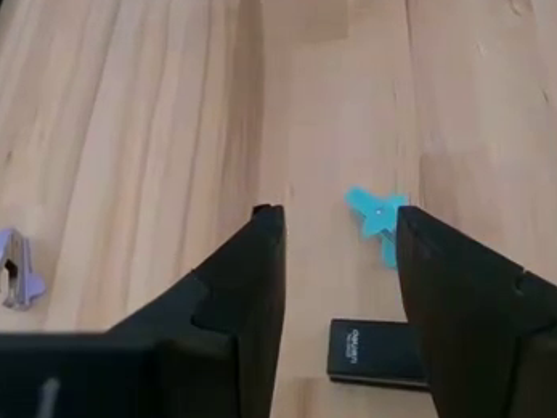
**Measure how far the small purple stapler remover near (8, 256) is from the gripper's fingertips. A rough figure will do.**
0.32 meters

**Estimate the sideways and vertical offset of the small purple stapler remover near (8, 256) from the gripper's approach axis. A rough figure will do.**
0.21 meters left; 0.14 meters down

